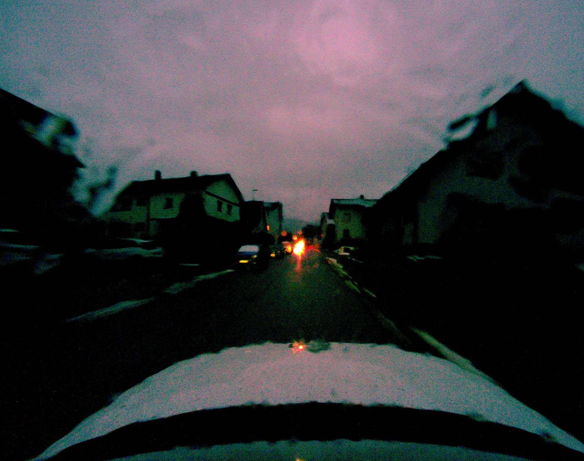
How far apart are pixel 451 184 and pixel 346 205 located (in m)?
31.5

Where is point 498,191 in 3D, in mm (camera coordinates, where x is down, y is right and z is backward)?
(-2074, 11094, -13692)

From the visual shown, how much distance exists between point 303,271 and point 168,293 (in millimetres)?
7211

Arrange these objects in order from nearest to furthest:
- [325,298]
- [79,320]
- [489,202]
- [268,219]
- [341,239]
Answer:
[79,320]
[325,298]
[489,202]
[341,239]
[268,219]

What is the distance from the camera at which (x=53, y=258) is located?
29.2 ft

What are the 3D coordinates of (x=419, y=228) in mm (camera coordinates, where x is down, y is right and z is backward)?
(-126, 6834, -13825)

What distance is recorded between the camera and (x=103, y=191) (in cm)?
3075

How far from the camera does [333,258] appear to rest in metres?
22.4

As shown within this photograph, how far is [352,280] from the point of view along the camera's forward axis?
10083 millimetres

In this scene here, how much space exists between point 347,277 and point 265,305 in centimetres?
526

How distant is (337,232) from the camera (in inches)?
1774

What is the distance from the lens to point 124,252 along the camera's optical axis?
13.4 metres

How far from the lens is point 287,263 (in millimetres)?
20012

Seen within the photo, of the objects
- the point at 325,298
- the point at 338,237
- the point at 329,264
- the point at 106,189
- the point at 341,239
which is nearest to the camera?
the point at 325,298

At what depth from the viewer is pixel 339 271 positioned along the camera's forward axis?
13.4 meters

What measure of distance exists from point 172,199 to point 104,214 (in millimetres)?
9246

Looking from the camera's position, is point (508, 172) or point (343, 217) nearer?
point (508, 172)

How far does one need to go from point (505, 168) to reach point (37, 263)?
20.4 meters

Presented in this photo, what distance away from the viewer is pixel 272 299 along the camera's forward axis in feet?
24.0

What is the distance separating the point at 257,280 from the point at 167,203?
70.7ft

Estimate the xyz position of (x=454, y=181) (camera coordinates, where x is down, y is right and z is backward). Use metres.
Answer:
(-2.63, 8.76, -13.93)

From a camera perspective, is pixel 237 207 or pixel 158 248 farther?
pixel 237 207

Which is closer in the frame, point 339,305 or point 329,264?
point 339,305
